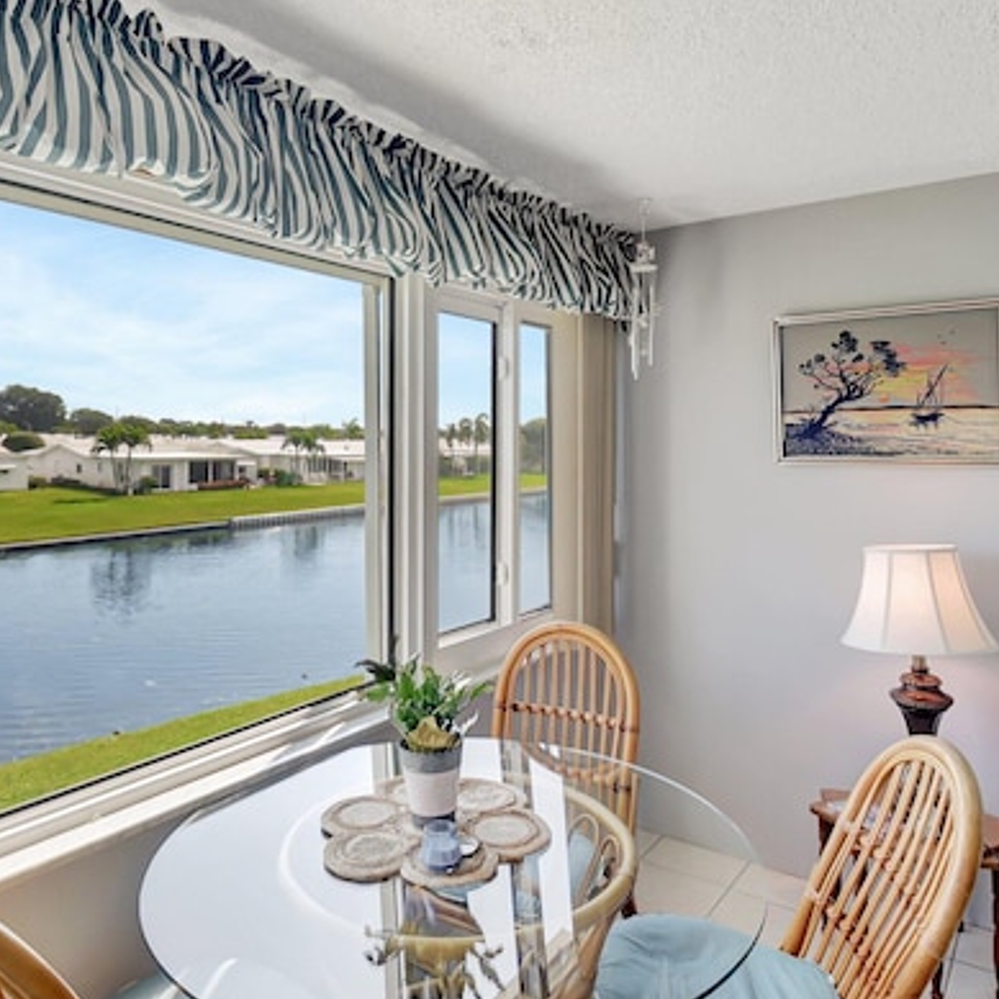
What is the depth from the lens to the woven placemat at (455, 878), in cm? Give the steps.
Opposite edges: (399, 870), (499, 867)
Real size across the view ≈ 18.2 cm
Apparent size = √((499 − 399)² + (870 − 867)²) = 100 px
Focal length ≈ 810 px
Distance from the camera = focal length × real size ÷ apparent size = 810 × 18.2 ÷ 100 = 147.4 cm
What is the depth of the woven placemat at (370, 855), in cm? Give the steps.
Opposite edges: (322, 854), (416, 844)
Real size across the view ≈ 18.1 cm
Apparent size = √((416 − 322)² + (854 − 844)²) = 95 px
Distance from the camera = focal length × real size ÷ apparent size = 810 × 18.1 ÷ 95 = 154.3 cm
